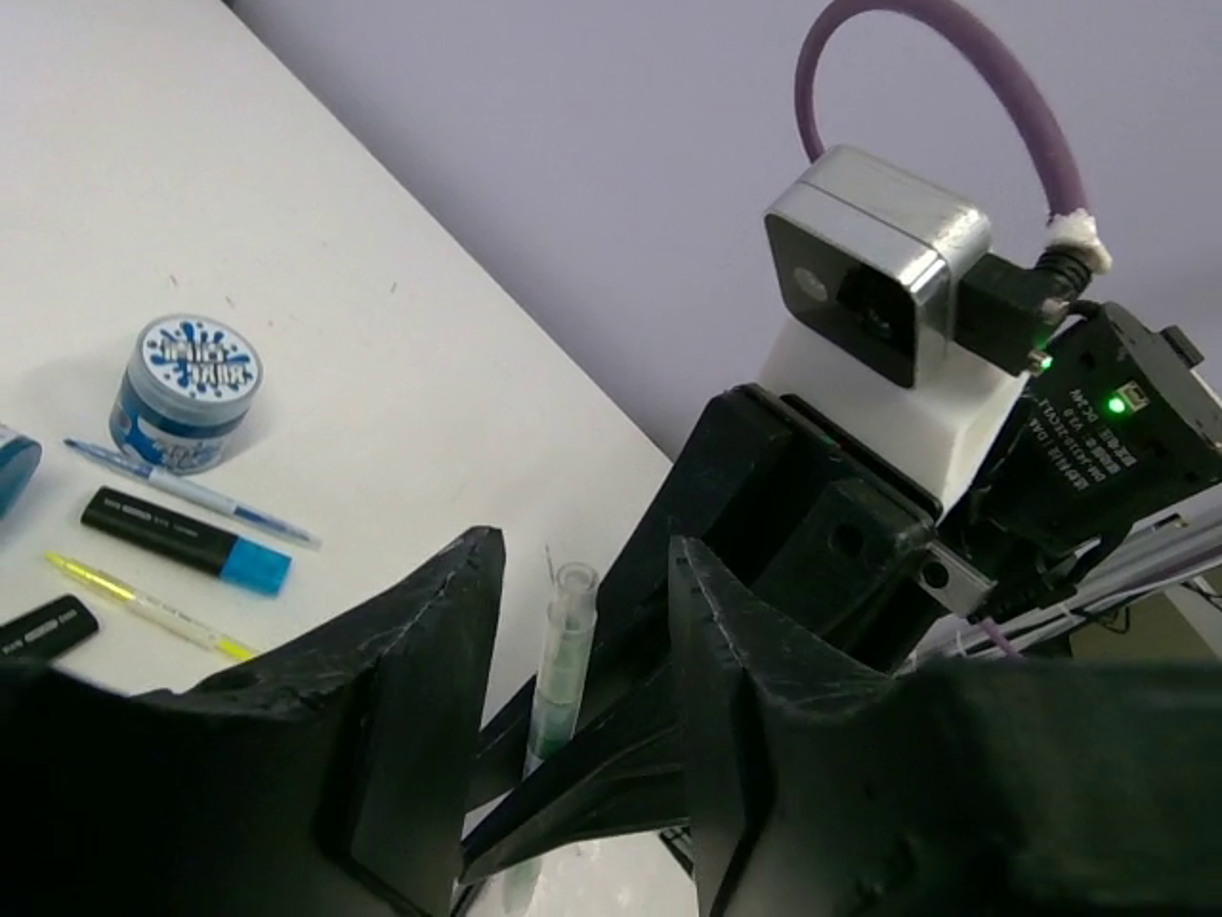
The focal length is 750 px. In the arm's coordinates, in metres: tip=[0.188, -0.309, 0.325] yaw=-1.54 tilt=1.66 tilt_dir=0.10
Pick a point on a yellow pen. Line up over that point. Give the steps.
Yellow pen: at (117, 591)
Where the gripper would land: (169, 909)
Offset right in the picture: about -0.082 m
Offset up in the picture: about 0.128 m
Picture right, in the arm's axes = (cos(yaw), sin(yaw)) = (cos(-1.54), sin(-1.54)) = (0.031, -1.000)
Picture up, in the arm's axes = (-sin(yaw), cos(yaw)) = (1.000, 0.031)
Move = offset right * picture right + offset up * picture up = -0.082 * (0.031, -1.000) + 0.128 * (1.000, 0.031) = (0.125, 0.086) m
Target = tip + move = (0.188, -0.309) + (0.125, 0.086) = (0.313, -0.223) m
Length of the move = sqrt(0.125^2 + 0.086^2) = 0.152 m
Already lined up (within 0.02 m)? 0.152 >= 0.02, so no
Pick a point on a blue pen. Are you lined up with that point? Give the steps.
Blue pen: at (159, 478)
Where the gripper would land: (169, 909)
Offset right in the picture: about -0.092 m
Offset up in the picture: about 0.198 m
Picture right, in the arm's axes = (cos(yaw), sin(yaw)) = (cos(-1.54), sin(-1.54)) = (0.031, -1.000)
Picture up, in the arm's axes = (-sin(yaw), cos(yaw)) = (1.000, 0.031)
Move = offset right * picture right + offset up * picture up = -0.092 * (0.031, -1.000) + 0.198 * (1.000, 0.031) = (0.195, 0.098) m
Target = tip + move = (0.188, -0.309) + (0.195, 0.098) = (0.383, -0.211) m
Length of the move = sqrt(0.195^2 + 0.098^2) = 0.218 m
Lined up (within 0.02 m)? 0.218 >= 0.02, so no
